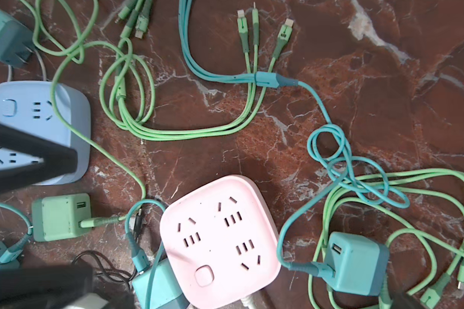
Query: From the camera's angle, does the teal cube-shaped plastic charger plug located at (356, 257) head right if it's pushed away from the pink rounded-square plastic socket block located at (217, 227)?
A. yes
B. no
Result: A
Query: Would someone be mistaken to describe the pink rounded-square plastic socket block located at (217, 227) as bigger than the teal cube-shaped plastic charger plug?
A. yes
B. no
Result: B
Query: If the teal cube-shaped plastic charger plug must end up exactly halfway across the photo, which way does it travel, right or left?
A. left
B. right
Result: A
